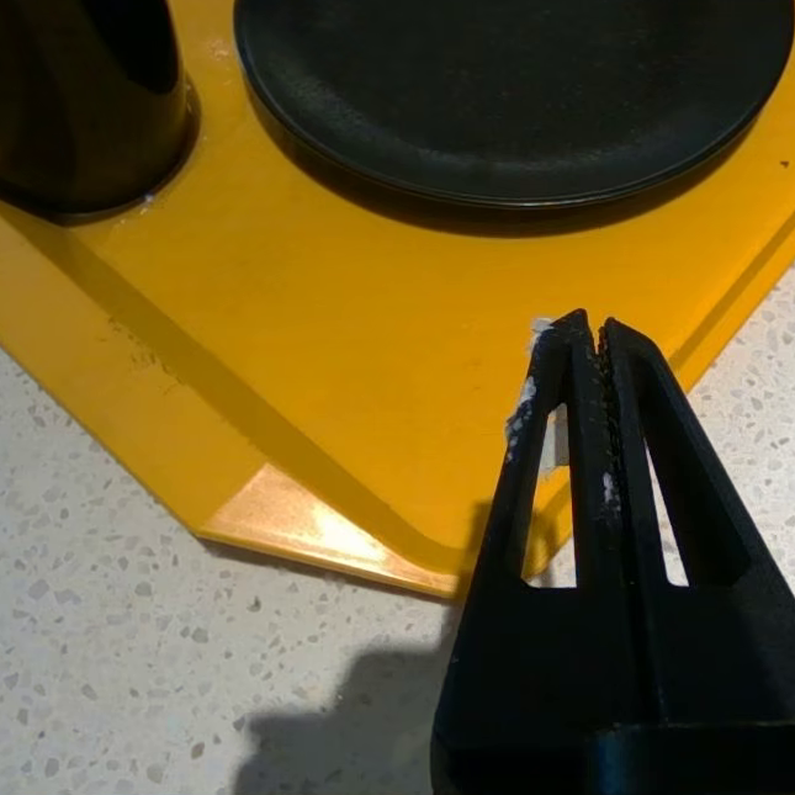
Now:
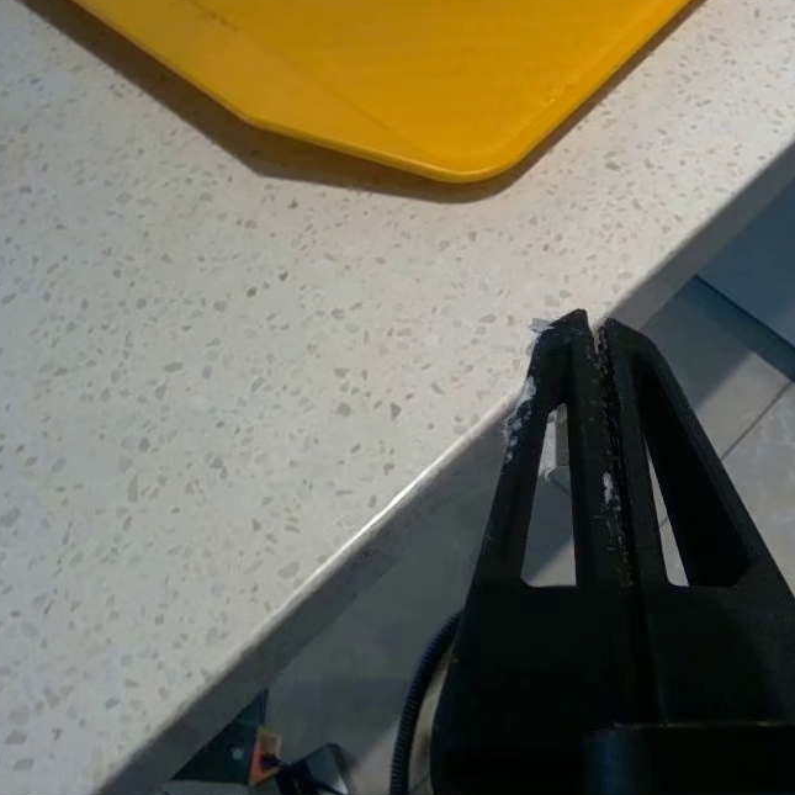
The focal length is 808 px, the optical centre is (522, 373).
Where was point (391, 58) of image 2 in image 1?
[382, 373]
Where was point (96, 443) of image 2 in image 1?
out of view
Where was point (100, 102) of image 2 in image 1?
[18, 436]
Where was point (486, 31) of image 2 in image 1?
[501, 332]
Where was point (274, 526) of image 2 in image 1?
out of view
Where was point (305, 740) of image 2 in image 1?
out of view
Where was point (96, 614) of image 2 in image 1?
out of view
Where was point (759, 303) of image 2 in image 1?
hidden
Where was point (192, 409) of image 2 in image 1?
out of view
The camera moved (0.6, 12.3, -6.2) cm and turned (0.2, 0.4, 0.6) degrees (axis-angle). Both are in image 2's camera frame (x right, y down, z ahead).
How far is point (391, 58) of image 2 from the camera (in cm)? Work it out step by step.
Match in image 1: (382, 373)
Lens distortion: small
Without the rotation = (382, 373) rotated by (-0.2, -0.4, -0.6) degrees = (376, 377)
Shift in y = 377 - 58 = 319 px
Pixels from centre = 377 - 373 = 4 px
Depth = (focal length * move down - pixels from centre * move ahead) / shift = (808 * 12.3 - 4 * (-6.2)) / 319 = (9938.4 - (-24.8)) / 319 = 9963.2 / 319 = 31.2 cm
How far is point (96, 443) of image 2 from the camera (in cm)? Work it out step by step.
Match in image 1: out of view, so can't triangulate
Depth by eye: about 23.9 cm
